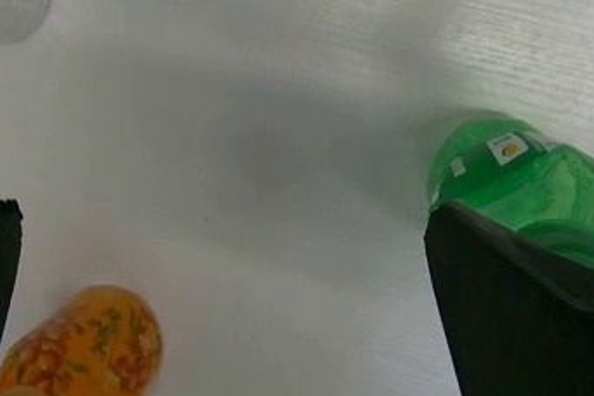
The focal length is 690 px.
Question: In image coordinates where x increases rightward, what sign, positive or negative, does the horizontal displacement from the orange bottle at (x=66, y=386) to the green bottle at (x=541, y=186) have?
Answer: positive

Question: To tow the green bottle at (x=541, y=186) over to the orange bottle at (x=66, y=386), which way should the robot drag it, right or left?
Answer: left

